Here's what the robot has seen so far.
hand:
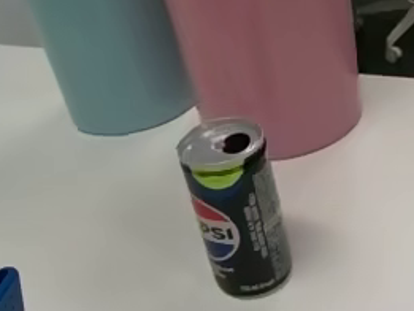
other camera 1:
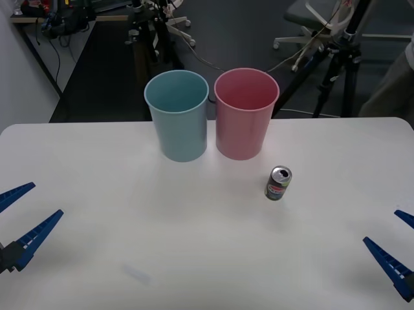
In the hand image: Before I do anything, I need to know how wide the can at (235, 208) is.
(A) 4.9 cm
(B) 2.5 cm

A

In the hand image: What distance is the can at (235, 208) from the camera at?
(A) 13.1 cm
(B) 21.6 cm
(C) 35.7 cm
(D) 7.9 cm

C

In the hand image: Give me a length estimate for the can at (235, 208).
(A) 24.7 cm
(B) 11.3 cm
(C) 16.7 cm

B

